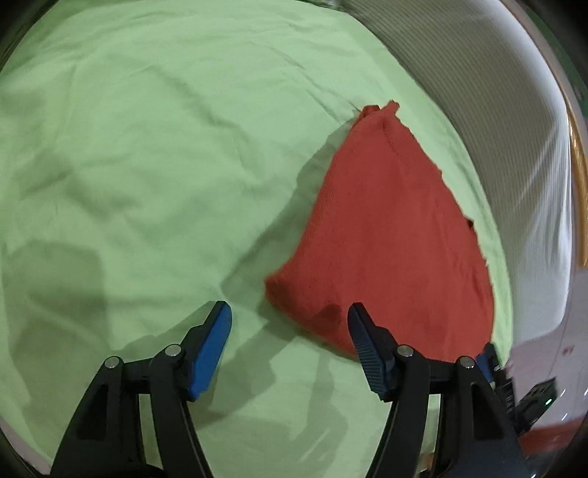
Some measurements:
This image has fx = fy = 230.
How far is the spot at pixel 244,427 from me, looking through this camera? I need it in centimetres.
That's 10.2 cm.
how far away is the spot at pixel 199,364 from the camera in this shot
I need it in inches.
Estimated at 2.7 in.
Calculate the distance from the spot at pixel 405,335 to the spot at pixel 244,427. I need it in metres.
Just about 0.152 m.
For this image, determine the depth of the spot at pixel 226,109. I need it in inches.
Roughly 5.5 in.
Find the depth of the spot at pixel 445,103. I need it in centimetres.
About 32.4 cm from the camera.
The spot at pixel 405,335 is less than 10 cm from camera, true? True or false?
False.
